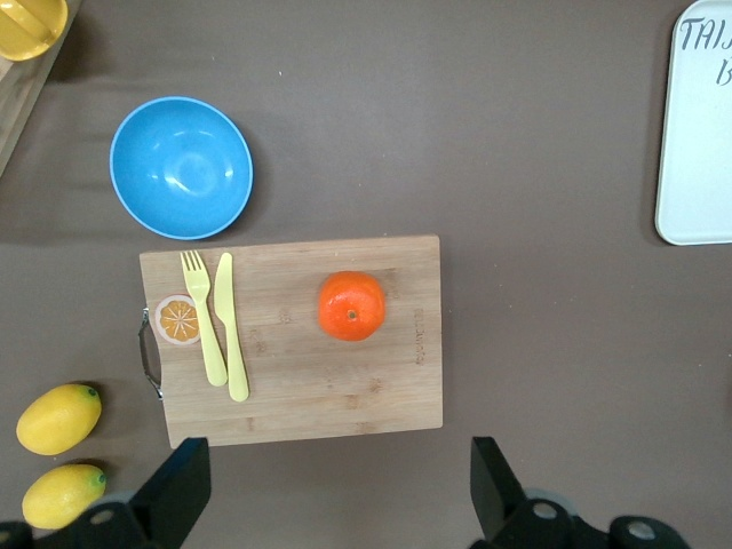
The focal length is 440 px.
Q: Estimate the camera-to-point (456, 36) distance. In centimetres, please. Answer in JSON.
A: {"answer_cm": 47}
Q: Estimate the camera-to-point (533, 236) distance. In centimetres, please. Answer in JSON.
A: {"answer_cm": 52}
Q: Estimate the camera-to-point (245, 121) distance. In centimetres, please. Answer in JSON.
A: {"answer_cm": 47}
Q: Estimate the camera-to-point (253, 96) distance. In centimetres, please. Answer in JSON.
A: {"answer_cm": 46}
